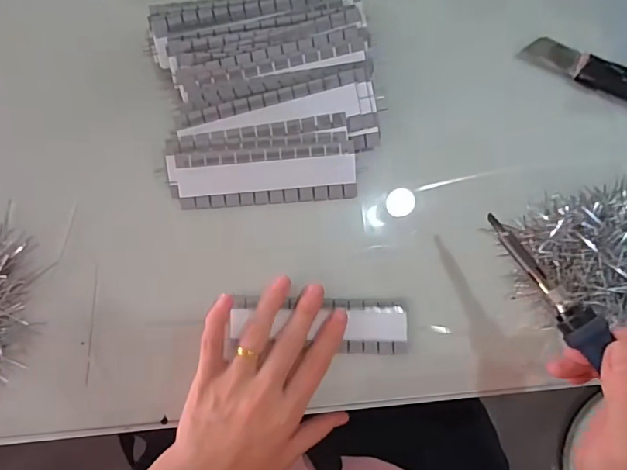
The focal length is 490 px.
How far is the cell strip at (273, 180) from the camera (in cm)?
34.6
